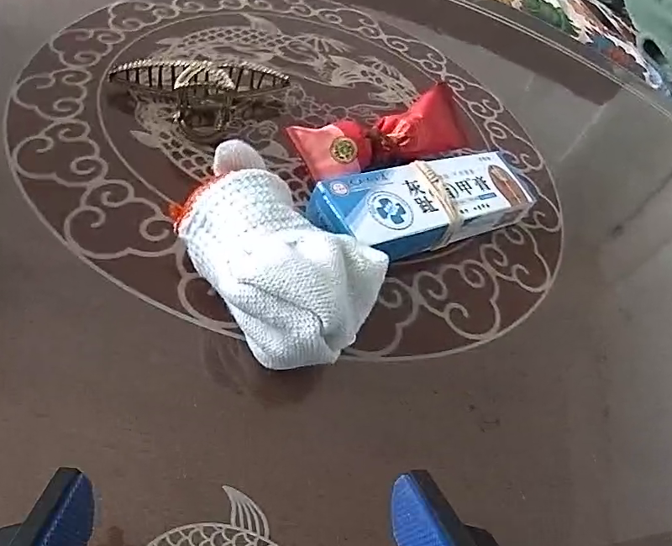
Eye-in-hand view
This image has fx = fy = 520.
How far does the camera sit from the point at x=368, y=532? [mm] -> It's 187 millimeters away.
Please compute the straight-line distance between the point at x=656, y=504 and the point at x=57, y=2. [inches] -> About 20.9 inches, straight-line.
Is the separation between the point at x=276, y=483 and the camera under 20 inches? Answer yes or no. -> yes
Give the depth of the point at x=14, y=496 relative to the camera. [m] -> Maybe 0.149 meters.
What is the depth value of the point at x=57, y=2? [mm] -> I'd estimate 319 millimeters.
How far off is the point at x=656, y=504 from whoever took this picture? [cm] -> 24.4 centimeters.
